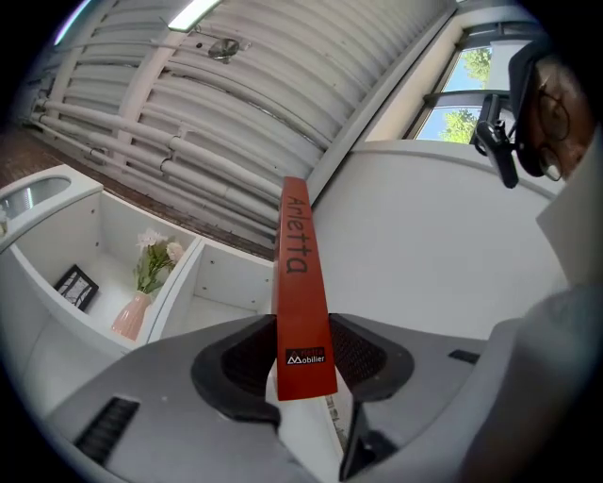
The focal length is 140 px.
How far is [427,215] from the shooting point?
0.457 m

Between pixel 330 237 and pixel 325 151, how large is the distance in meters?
0.928

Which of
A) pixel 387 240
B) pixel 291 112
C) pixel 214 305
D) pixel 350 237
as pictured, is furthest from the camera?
pixel 291 112

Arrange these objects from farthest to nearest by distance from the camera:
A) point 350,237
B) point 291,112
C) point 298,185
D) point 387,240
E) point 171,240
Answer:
point 291,112 > point 350,237 > point 387,240 > point 171,240 > point 298,185

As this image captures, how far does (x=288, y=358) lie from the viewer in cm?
7.6

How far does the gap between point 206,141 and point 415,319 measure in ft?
5.857

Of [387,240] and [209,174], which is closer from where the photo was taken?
[387,240]

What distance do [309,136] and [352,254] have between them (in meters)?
1.168

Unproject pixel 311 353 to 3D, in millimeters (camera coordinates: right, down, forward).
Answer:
(6, 75, 80)

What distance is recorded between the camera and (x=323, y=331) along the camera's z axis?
91 mm

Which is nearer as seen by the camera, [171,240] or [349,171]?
[171,240]

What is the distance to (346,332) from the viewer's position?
7.3 centimetres

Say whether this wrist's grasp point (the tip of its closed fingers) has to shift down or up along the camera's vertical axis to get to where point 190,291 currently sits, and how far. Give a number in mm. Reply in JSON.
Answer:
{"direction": "down", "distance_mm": 97}

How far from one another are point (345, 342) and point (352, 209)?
2.908 ft

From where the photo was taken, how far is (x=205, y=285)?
1.403ft

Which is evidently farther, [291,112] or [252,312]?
[291,112]

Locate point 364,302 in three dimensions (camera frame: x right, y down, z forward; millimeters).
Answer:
(267, 268, 561)

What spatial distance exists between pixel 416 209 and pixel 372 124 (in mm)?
1033

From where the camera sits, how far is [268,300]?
0.516m

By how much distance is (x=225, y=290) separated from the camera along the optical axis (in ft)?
1.487

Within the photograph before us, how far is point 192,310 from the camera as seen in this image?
15.32 inches

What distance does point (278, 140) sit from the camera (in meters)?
1.129

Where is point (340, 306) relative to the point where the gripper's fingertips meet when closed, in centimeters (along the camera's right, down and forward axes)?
(18.1, 27.3, 54.8)

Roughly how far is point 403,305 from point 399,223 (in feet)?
1.134

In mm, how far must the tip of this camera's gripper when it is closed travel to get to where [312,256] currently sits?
41

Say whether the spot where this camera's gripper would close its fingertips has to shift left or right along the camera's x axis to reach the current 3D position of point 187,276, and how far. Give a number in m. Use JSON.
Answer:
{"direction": "left", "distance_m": 0.261}

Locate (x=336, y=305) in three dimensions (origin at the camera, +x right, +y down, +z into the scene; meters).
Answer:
(0.175, 0.330, 0.679)
